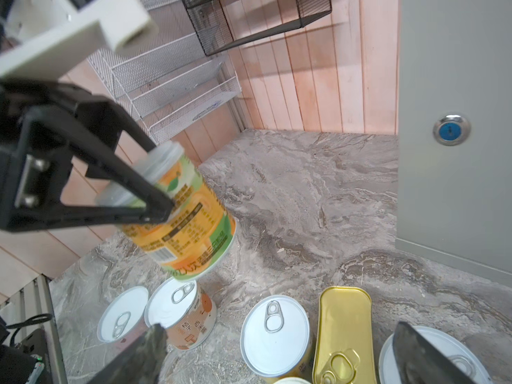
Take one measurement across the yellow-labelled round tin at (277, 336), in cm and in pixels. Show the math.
True span ≈ 7.4 cm
Edges: (239, 344), (310, 331)
Apparent span = √((310 − 239)² + (344 − 331)²) = 72 px
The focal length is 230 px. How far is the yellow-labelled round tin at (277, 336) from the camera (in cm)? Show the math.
Depth = focal length × true span / apparent span = 230 × 7.4 / 72 = 23.6 cm
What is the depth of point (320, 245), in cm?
37.7
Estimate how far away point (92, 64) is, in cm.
52.7
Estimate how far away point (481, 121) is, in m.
0.183
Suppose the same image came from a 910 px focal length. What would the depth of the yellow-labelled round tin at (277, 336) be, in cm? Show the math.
Depth = focal length × true span / apparent span = 910 × 7.4 / 72 = 93.5 cm
